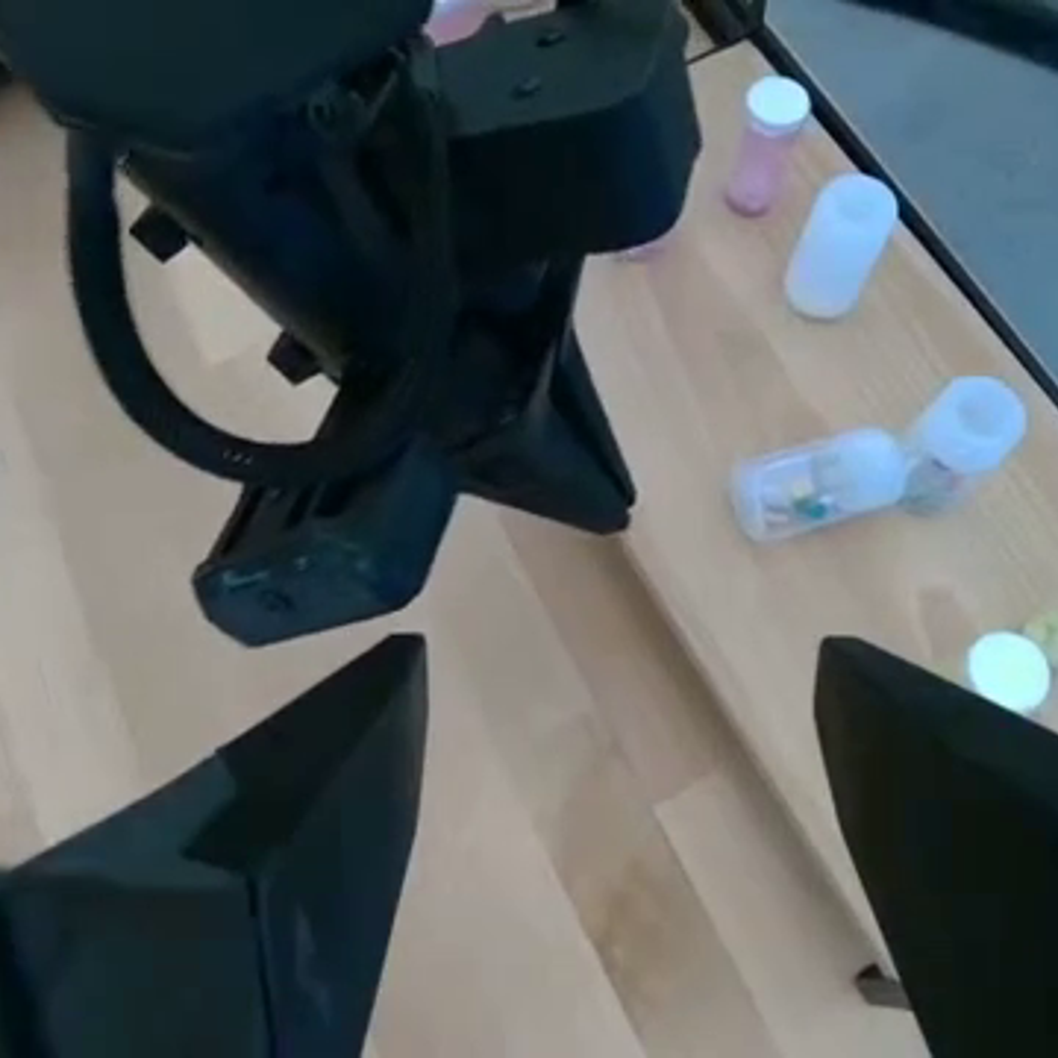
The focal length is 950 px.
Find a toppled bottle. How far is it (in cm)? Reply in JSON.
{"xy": [839, 480], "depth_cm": 37.8}
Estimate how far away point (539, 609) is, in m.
0.432
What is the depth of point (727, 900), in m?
0.386
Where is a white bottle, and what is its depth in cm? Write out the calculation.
Position in the image: (839, 242)
Endpoints: (803, 315), (873, 176)
Apparent size = sqrt((873 - 803)^2 + (315 - 176)^2) = 156 px
Real size: about 6.6 cm
Depth = focal length * real size / apparent size = 950 * 6.6 / 156 = 40.2 cm
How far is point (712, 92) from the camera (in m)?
0.481
